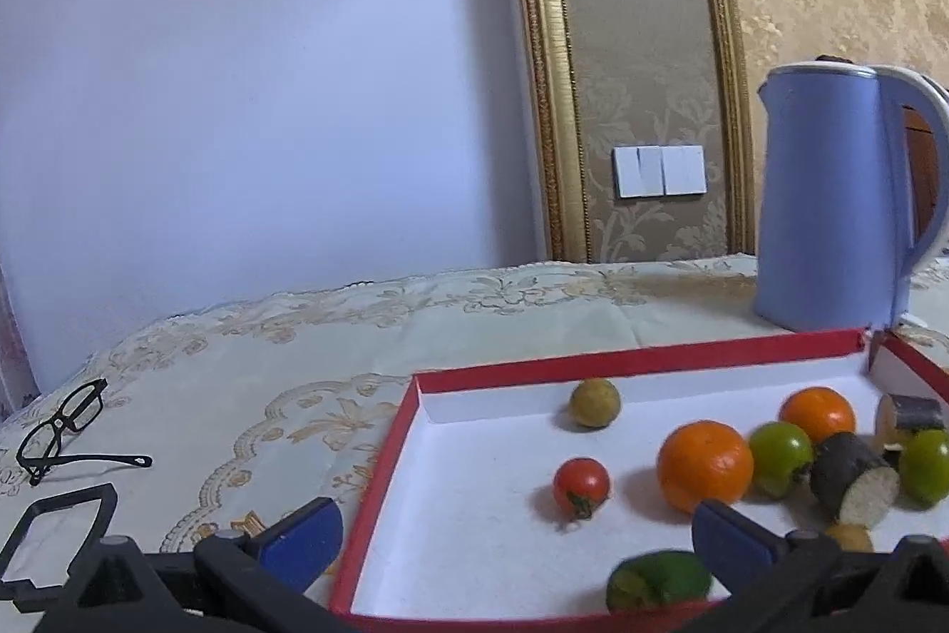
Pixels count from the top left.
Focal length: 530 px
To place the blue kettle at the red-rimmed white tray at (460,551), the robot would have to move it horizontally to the left in the image.
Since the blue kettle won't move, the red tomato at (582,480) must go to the right in the image to meet it.
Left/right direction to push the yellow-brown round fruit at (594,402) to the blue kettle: right.
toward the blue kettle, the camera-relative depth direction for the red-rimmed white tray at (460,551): farther
